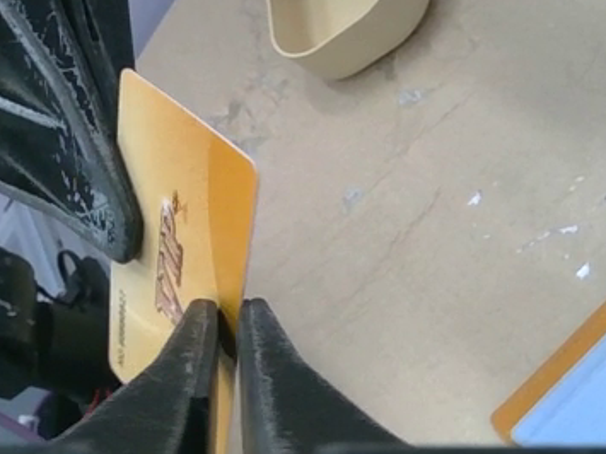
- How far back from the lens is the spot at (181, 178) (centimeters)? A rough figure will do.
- approx. 15 centimeters
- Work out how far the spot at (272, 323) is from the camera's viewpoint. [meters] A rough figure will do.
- approx. 0.13 meters
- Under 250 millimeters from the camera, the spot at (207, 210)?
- yes
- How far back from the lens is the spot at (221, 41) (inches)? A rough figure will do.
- approx. 24 inches
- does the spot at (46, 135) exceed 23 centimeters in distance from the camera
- no
